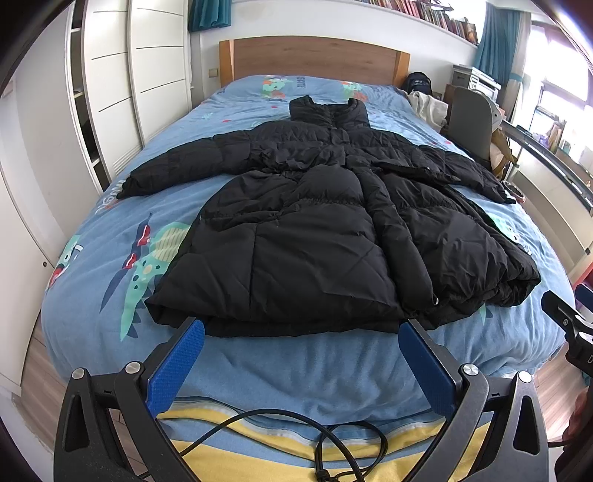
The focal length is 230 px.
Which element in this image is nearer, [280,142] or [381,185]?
[381,185]

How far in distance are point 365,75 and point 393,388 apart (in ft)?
6.77

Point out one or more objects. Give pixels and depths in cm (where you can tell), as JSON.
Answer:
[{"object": "long black puffer coat", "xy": [315, 222], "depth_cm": 29.5}, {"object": "wooden headboard", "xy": [315, 55]}, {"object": "bed", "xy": [296, 371], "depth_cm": 23.2}, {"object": "black cable", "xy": [333, 437]}]

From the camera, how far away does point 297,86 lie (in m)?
1.26

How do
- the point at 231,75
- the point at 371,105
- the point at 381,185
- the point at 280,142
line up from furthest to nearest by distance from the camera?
the point at 231,75 → the point at 371,105 → the point at 280,142 → the point at 381,185

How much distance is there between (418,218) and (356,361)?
229mm

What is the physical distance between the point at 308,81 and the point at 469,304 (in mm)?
1710

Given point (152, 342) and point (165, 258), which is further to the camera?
point (165, 258)

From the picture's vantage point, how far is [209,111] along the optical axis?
987mm

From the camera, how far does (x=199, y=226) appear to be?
32.7 centimetres

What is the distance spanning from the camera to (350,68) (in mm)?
1375

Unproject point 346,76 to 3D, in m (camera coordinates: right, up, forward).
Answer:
(0.382, 1.445, 1.434)

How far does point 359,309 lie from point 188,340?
17.5cm

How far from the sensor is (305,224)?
294mm

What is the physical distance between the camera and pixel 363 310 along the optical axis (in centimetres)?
22.3

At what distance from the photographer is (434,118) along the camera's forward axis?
1323 millimetres

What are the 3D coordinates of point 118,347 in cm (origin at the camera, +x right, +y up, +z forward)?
(-25.1, -13.2, 21.7)

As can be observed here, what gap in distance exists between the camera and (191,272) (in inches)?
9.85
